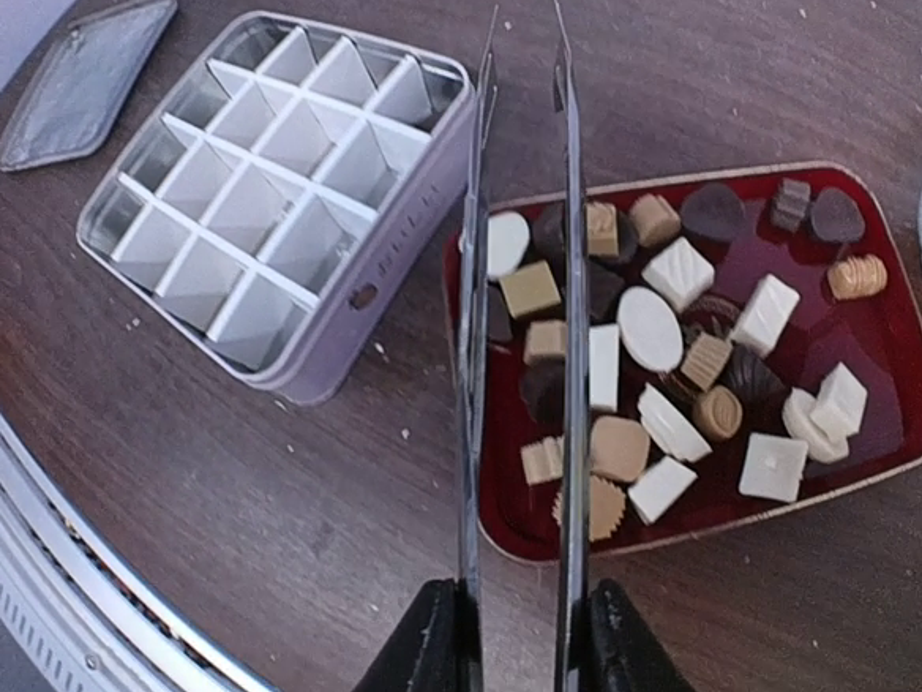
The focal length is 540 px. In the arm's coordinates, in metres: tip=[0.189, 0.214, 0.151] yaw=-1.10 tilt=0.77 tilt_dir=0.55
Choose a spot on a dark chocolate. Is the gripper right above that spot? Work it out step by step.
Dark chocolate: pixel (542, 383)
Spot straight below the gripper: (545, 548)
Offset right in the picture ≈ 0.001 m
Offset up in the picture ≈ 0.070 m
Picture right, in the arm's axes = (cos(yaw), sin(yaw)) = (cos(-1.10), sin(-1.10)) = (0.454, -0.891)
Picture up, in the arm's axes = (-sin(yaw), cos(yaw)) = (0.891, 0.454)
Move = offset right × picture right + offset up × picture up = 0.001 × (0.454, -0.891) + 0.070 × (0.891, 0.454) = (0.063, 0.031) m
New position = tip + move = (0.189, 0.214) + (0.063, 0.031) = (0.252, 0.245) m
Distance to move = √(0.063² + 0.031²) = 0.070 m
Lined up (within 0.02 m)? 0.070 ≥ 0.02, so no
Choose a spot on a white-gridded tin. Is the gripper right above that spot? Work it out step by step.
White-gridded tin: pixel (269, 209)
Spot straight below the gripper: (545, 548)
Offset right in the picture ≈ -0.146 m
Offset up in the picture ≈ 0.170 m
Picture right, in the arm's axes = (cos(yaw), sin(yaw)) = (cos(-1.10), sin(-1.10)) = (0.454, -0.891)
Picture up, in the arm's axes = (-sin(yaw), cos(yaw)) = (0.891, 0.454)
Move = offset right × picture right + offset up × picture up = -0.146 × (0.454, -0.891) + 0.170 × (0.891, 0.454) = (0.085, 0.207) m
New position = tip + move = (0.189, 0.214) + (0.085, 0.207) = (0.274, 0.421) m
Distance to move = √(0.085² + 0.207²) = 0.224 m
Lined up (within 0.02 m)? 0.224 ≥ 0.02, so no
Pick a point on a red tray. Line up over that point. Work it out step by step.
Red tray: pixel (875, 334)
Spot straight below the gripper: (545, 548)
Offset right in the picture ≈ 0.180 m
Offset up in the picture ≈ 0.091 m
Picture right, in the arm's axes = (cos(yaw), sin(yaw)) = (cos(-1.10), sin(-1.10)) = (0.454, -0.891)
Picture up, in the arm's axes = (-sin(yaw), cos(yaw)) = (0.891, 0.454)
Move = offset right × picture right + offset up × picture up = 0.180 × (0.454, -0.891) + 0.091 × (0.891, 0.454) = (0.163, -0.119) m
New position = tip + move = (0.189, 0.214) + (0.163, -0.119) = (0.352, 0.095) m
Distance to move = √(0.163² + (-0.119)²) = 0.202 m
Lined up before the move (within 0.02 m)? 0.202 ≥ 0.02, so no
